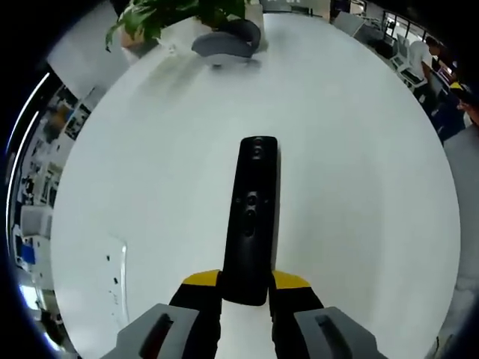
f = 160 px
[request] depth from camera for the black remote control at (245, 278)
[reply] Roughly 10 cm.
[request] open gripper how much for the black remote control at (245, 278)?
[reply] 3 cm
